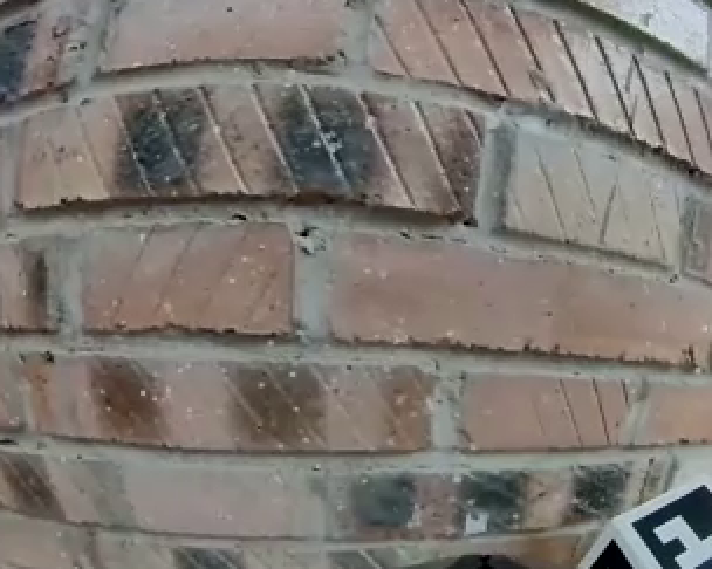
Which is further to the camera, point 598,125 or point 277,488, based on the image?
point 277,488

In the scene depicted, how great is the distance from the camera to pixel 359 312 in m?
0.165

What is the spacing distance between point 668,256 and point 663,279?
0.55 inches

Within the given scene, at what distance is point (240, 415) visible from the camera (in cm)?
17.2

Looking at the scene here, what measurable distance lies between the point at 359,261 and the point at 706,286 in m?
0.206

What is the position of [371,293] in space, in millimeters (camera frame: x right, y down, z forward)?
(7, 4, 164)

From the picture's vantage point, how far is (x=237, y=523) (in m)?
0.177

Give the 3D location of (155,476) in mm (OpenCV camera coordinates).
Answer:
(-117, 95, 177)

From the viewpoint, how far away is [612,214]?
0.153 m

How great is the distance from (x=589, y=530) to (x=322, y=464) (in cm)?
19.4

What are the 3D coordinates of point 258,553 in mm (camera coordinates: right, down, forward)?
(-70, 152, 179)

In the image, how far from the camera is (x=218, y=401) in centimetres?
17.1

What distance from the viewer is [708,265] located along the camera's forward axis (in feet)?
0.493

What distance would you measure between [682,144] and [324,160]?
0.188 m

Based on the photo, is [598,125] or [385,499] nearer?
[598,125]

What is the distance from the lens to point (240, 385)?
0.171m

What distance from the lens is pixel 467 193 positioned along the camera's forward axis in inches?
6.20

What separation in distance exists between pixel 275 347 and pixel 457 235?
97mm

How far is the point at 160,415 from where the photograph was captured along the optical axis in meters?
0.174

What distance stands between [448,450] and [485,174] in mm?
140
